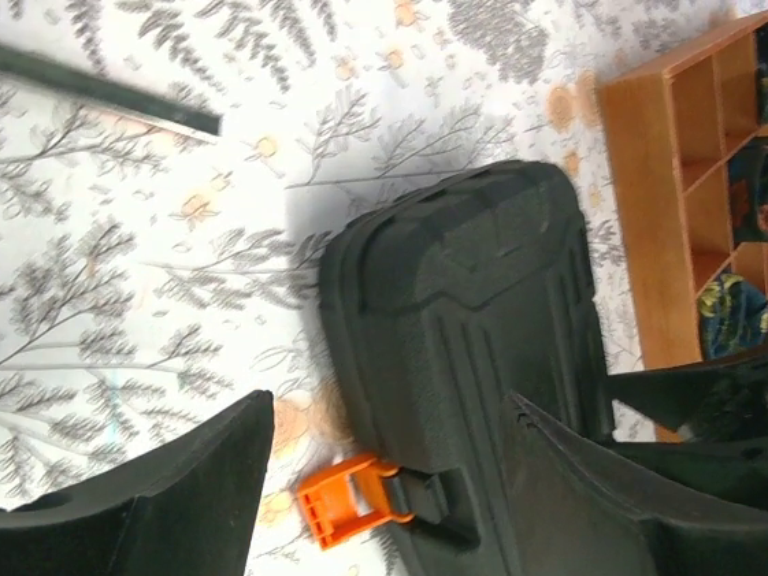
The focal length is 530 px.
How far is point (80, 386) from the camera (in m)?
0.19
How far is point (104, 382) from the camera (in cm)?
19.4
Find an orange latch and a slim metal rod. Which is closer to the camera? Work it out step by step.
Orange latch: at (327, 500), depth ≈ 25.7 cm
Slim metal rod: at (141, 106), depth ≈ 19.0 cm
Compare the depths: 19.0 < 25.7
Closer: slim metal rod
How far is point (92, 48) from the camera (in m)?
0.18
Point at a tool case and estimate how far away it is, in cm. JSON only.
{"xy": [457, 288], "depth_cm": 21.3}
